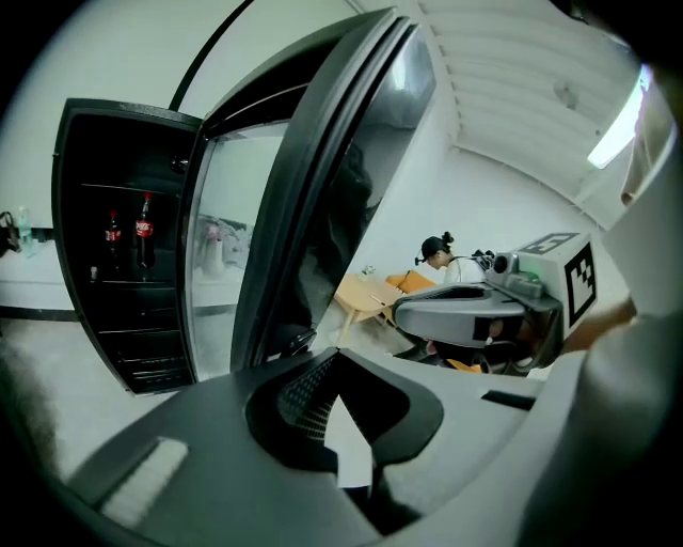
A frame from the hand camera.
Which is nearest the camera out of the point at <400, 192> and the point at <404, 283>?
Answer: Of the point at <400, 192> and the point at <404, 283>, the lower depth value goes to the point at <400, 192>.
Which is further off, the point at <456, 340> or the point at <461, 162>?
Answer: From the camera's viewpoint, the farther of the point at <456, 340> and the point at <461, 162> is the point at <461, 162>.
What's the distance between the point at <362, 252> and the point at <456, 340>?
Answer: The direct distance between the point at <362, 252> and the point at <456, 340> works out to 1.64 m.
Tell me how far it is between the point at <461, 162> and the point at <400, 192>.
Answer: Straight-line distance, the point at <461, 162> to the point at <400, 192>: 1.43 m.
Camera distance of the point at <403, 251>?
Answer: The camera sees the point at <403, 251> at a depth of 2.32 m.
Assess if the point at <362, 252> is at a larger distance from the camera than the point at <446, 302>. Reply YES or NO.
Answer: YES
